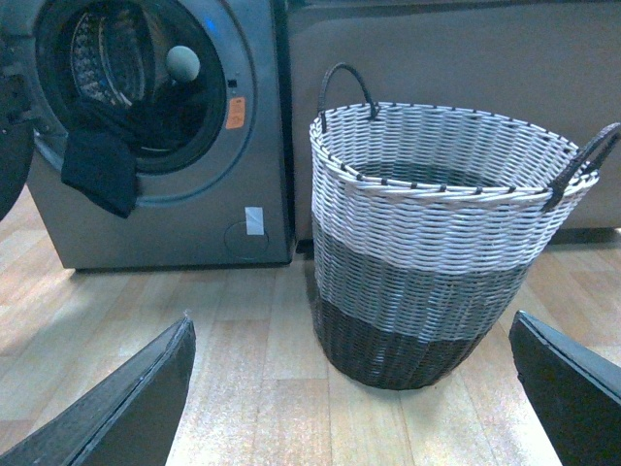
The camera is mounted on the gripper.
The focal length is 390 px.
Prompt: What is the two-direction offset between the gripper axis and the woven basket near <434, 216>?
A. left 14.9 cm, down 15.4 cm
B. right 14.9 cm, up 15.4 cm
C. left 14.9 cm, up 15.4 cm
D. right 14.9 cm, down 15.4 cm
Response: D

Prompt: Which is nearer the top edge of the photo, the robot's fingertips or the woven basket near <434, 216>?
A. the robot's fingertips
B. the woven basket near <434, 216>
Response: B

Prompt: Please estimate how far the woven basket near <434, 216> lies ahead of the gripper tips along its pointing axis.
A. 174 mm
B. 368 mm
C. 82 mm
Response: B

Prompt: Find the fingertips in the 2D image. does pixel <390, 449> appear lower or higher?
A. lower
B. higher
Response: A

